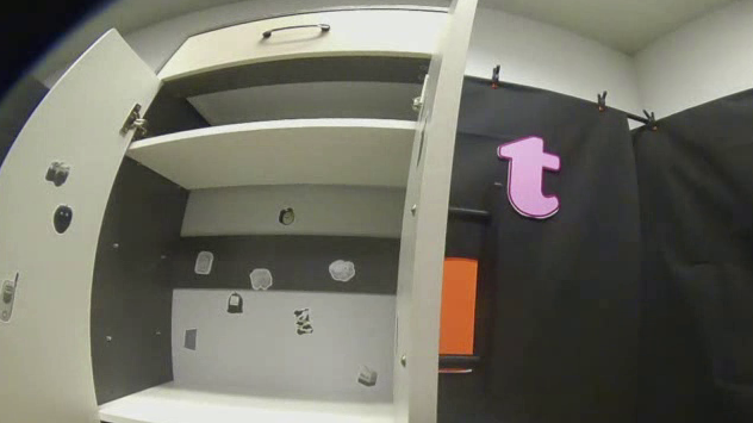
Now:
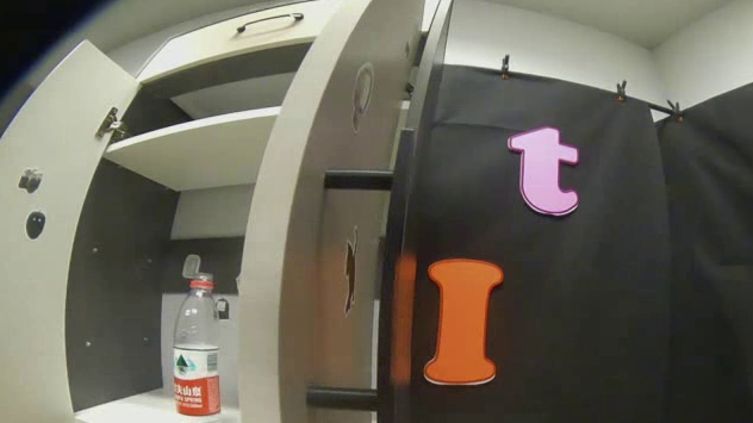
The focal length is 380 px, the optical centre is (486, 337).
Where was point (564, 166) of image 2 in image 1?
[547, 173]
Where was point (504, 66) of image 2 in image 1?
[495, 75]
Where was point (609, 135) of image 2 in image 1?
[589, 143]
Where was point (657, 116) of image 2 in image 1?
[633, 125]
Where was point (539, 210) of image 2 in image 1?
[523, 213]
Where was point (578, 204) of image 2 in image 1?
[559, 208]
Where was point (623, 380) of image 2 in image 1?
[599, 368]
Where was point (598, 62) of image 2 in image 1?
[581, 70]
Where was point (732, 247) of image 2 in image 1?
[698, 248]
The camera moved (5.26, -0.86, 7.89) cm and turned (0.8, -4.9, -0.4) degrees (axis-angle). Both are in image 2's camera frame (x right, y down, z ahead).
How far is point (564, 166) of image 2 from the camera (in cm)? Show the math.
Same point in image 1: (547, 173)
Lens distortion: too large to triangulate
Depth: about 83.3 cm
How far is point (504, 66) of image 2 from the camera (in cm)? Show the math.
Same point in image 1: (495, 75)
Lens distortion: too large to triangulate
Depth: about 82.4 cm
